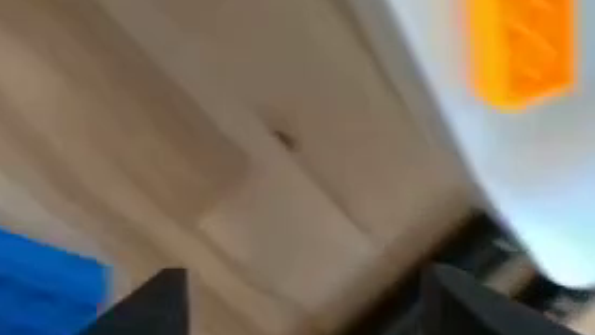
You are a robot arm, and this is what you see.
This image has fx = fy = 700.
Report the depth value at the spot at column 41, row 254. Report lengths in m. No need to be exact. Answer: 0.25 m
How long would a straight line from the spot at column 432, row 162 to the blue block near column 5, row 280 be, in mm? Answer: 176 mm
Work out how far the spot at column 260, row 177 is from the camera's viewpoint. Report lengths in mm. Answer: 274 mm
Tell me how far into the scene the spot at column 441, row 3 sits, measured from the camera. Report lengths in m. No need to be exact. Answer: 0.27 m
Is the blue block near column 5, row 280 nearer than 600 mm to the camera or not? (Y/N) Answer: Y
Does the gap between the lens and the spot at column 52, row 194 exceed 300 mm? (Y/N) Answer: N
